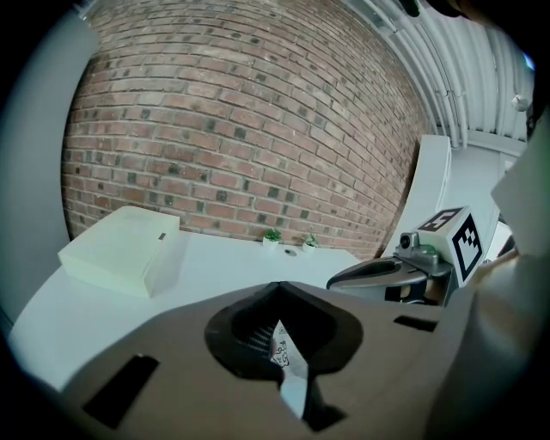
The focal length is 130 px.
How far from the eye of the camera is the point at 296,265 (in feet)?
1.610

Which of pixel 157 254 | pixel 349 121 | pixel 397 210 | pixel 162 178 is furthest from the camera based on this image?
pixel 397 210

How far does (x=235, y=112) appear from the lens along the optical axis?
1.214 feet

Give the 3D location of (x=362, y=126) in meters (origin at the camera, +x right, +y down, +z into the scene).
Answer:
(0.462, -0.495, 0.537)

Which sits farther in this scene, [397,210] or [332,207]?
[397,210]

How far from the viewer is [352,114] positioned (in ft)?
1.628

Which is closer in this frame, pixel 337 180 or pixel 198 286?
pixel 198 286

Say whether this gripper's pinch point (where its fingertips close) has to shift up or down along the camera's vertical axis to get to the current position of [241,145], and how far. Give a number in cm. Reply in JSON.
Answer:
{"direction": "up", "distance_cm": 31.5}

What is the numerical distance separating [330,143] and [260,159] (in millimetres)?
334

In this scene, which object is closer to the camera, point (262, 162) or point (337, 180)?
point (262, 162)

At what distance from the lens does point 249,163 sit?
1.489 feet

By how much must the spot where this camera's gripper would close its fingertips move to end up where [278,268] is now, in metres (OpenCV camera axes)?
(0.002, 0.124, 0.333)

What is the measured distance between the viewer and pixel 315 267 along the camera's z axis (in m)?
0.515

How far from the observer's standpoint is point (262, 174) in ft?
1.592

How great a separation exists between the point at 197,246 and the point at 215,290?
0.662 feet

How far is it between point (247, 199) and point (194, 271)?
1.038ft

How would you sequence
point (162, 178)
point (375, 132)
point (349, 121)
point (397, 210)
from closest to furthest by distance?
1. point (162, 178)
2. point (349, 121)
3. point (375, 132)
4. point (397, 210)

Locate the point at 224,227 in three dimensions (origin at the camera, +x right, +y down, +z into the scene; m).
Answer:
(-0.212, 0.036, 0.514)

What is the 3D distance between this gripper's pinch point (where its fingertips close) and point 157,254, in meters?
0.323

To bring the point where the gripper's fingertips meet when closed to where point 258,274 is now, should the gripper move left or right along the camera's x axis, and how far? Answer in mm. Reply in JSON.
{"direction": "left", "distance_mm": 64}

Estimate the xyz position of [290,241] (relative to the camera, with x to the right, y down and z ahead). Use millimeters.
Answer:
(70, 113, 645)

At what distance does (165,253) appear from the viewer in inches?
11.77

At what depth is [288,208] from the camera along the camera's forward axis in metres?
0.576

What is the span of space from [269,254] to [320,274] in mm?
216

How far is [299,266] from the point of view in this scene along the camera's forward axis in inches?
19.26

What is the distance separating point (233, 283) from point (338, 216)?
0.627m

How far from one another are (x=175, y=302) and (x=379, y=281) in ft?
1.145
